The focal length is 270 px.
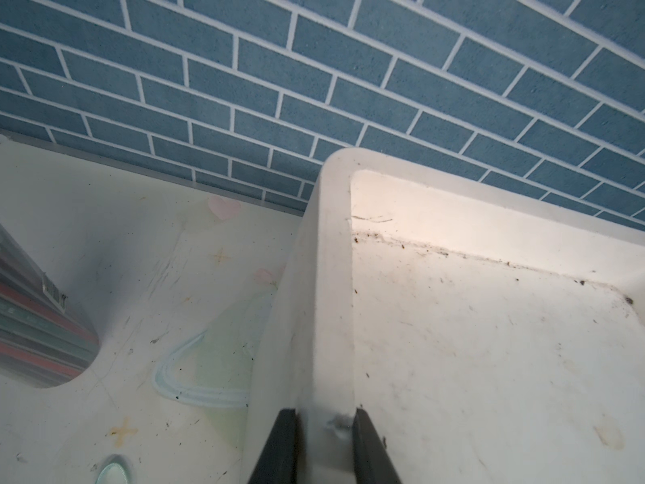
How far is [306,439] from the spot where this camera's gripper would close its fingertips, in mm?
24

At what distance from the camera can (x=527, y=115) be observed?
36.9 centimetres

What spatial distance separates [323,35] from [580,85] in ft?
1.03

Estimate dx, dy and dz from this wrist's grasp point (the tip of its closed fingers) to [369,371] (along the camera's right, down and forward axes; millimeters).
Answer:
(23, 2, 35)

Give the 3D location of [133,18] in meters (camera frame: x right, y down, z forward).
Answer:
(-0.213, -0.234, 0.319)

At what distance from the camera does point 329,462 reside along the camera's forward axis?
0.07 m

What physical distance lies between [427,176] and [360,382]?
10.3 centimetres

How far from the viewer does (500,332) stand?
157 mm

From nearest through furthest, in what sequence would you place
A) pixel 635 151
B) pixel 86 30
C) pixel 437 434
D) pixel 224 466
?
pixel 437 434
pixel 224 466
pixel 86 30
pixel 635 151

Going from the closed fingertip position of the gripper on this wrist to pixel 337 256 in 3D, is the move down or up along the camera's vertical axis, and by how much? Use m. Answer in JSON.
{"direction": "up", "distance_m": 0.050}

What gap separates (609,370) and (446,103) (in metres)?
0.31

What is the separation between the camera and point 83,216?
1.194ft

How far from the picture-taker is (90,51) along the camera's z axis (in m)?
0.35

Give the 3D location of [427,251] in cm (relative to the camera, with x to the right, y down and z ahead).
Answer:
(6.7, 0.6, 17.3)

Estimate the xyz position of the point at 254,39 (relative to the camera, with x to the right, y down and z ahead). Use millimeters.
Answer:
(-78, -217, 326)

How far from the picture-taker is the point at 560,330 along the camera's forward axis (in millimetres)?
169

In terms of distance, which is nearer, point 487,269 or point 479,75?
point 487,269

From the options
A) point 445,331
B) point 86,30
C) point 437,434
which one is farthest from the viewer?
point 86,30

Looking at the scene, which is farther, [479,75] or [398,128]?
[398,128]

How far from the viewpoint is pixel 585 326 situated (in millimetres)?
174

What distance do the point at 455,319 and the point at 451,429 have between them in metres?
0.05

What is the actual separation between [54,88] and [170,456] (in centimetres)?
46.3

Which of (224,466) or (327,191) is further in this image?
(224,466)

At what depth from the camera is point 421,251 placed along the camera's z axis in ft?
0.56

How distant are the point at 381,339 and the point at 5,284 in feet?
0.76

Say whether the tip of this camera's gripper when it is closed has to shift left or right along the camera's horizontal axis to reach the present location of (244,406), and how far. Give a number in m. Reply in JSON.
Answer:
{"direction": "left", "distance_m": 0.087}

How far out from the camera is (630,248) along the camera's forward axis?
16.6 cm
